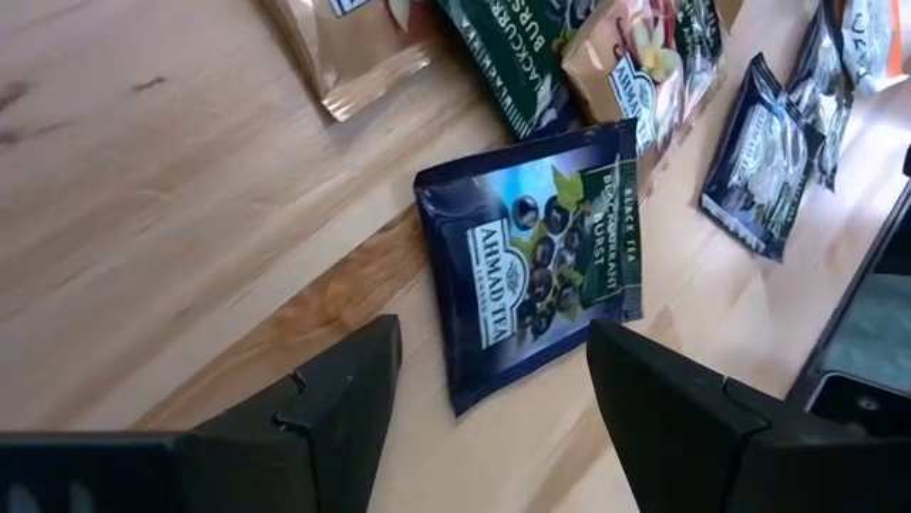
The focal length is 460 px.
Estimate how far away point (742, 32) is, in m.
0.160
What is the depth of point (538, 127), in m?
0.116
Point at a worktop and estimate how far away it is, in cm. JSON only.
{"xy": [157, 185], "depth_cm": 7.6}
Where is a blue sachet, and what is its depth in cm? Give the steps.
Location: (530, 262)
Edge pixels: (521, 144), (557, 357)
Apparent size = sqrt((557 - 521)^2 + (357 - 144)^2) = 216 px
Actual size ≈ 6.0 cm
Distance = focal length * actual size / apparent size = 460 * 6.0 / 216 = 12.8 cm
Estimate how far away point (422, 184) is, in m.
0.101
